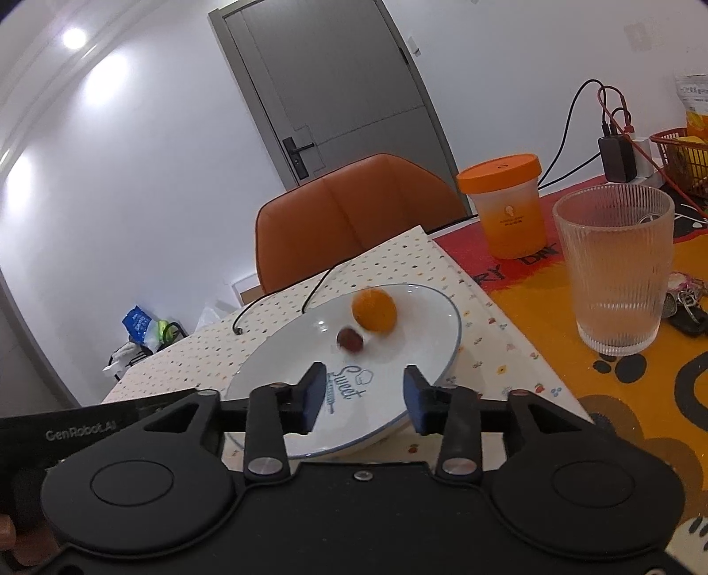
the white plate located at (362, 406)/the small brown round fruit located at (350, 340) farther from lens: The small brown round fruit
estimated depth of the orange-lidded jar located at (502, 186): 31 centimeters
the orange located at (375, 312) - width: 4 centimeters
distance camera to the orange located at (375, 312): 29 centimeters
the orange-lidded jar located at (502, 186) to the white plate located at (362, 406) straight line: 25 centimeters
